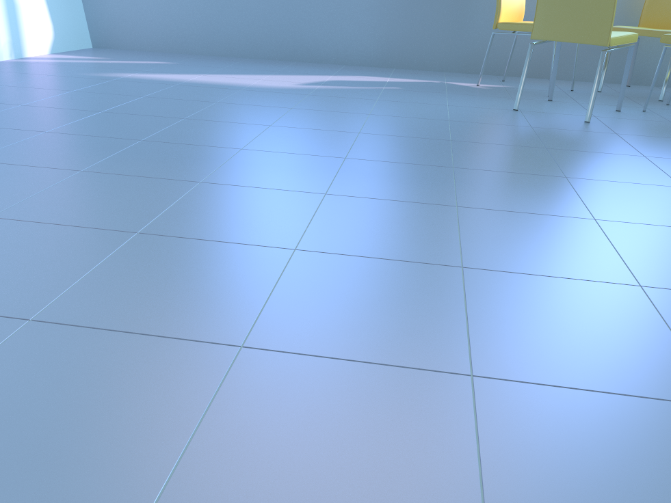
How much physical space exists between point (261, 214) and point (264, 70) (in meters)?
2.65

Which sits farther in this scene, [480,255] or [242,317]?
[480,255]

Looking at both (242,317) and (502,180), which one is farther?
(502,180)

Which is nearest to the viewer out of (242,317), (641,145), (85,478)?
(85,478)

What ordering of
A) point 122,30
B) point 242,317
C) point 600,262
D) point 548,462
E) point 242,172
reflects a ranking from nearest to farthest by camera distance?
point 548,462 → point 242,317 → point 600,262 → point 242,172 → point 122,30

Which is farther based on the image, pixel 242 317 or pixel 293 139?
pixel 293 139

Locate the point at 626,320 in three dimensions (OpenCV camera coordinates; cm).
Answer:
(52, 12, 107)

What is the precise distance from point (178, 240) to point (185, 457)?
67 centimetres

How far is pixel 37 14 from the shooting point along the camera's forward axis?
155 inches

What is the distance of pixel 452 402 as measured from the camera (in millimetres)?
838

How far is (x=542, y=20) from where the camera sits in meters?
2.81

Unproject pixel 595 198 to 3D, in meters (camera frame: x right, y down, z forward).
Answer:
(0.74, -0.15, 1.72)

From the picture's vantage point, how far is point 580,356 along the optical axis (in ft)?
3.15

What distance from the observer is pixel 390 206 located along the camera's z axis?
5.17 ft

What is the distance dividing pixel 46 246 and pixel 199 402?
64cm

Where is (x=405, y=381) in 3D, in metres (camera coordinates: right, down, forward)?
(0.10, 0.19, 0.88)

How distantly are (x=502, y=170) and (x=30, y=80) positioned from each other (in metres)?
2.44

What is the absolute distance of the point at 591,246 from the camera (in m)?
1.39

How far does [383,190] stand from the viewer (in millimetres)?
1701

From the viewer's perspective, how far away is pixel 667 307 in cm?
113

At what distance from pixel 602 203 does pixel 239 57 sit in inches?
132

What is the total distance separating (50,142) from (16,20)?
231 cm

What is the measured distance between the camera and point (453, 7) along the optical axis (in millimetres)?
4072
